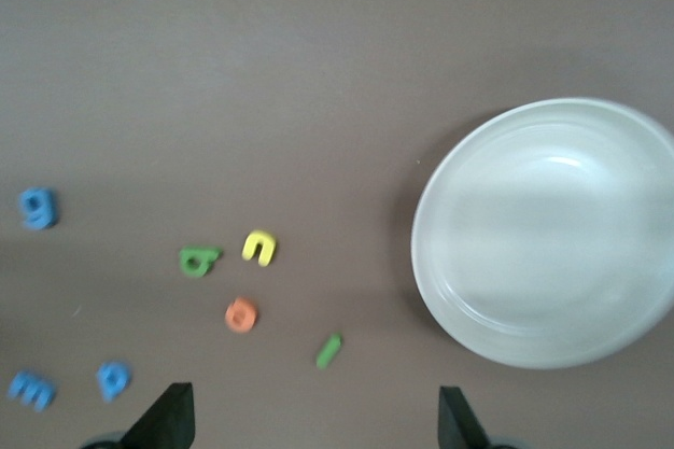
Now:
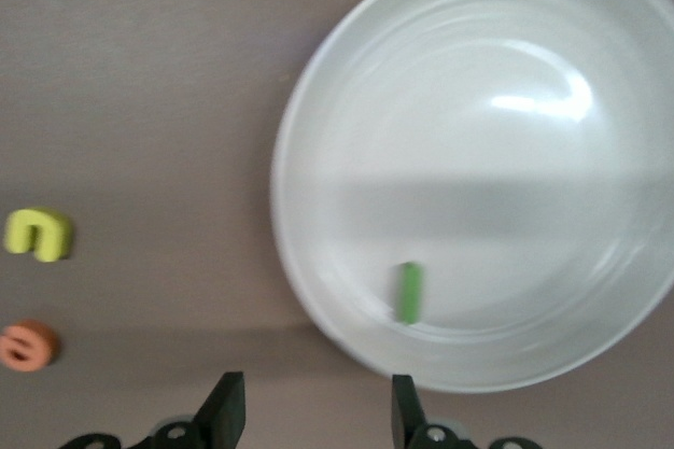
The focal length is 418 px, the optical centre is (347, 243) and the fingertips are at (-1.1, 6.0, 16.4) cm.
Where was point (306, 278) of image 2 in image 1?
[418, 261]
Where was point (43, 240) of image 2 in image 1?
[261, 252]
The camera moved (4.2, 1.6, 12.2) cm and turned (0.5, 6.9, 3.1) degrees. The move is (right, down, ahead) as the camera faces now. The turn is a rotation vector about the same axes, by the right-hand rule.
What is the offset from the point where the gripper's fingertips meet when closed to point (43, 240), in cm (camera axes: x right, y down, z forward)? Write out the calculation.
Same point in image 1: (261, 252)
Lens distortion: small
With the camera's turn undone = (261, 252) rotated by (-0.5, -6.9, -3.1) degrees = (208, 262)
Shift in x = 208 − 43 = 165 px
Pixels from centre = 208 − 347 = -139 px
Depth = (focal length × move right − pixels from centre × move ahead) / shift = (418 × 4.2 − (-139) × 12.2) / 165 = (1755.6 − (-1695.8)) / 165 = 3451.4 / 165 = 20.9 cm
Right of the camera ≈ -15.4 cm
Down from the camera ≈ -0.2 cm
From the fingertips = (right, down, depth) − fingertips = (-15.4, -0.2, 20.9) − (-1.1, 6.0, 16.4) = (-14.3, -6.2, 4.5) cm
If I closed now, would that point be between the fingertips? no
